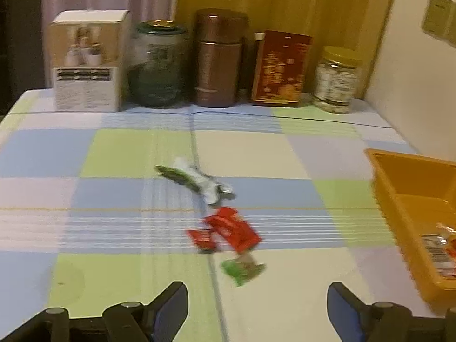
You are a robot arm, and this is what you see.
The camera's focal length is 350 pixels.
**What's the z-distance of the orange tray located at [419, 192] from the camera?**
54.6 centimetres

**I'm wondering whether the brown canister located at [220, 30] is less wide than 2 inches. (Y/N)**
N

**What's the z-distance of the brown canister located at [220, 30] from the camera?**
59.8 centimetres

